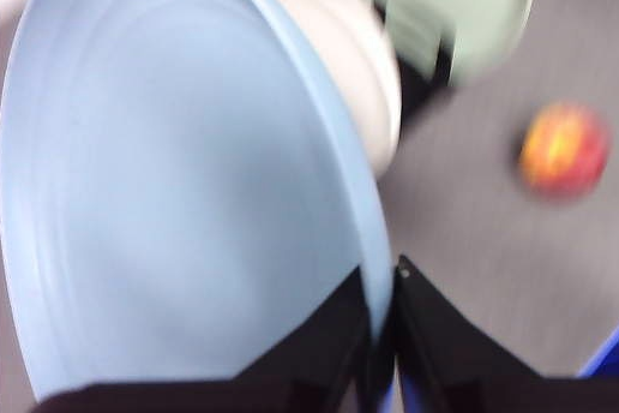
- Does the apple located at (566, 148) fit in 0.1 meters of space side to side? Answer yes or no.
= Yes
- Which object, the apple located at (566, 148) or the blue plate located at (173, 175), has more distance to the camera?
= apple
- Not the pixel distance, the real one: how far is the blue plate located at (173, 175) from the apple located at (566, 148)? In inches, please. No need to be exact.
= 14
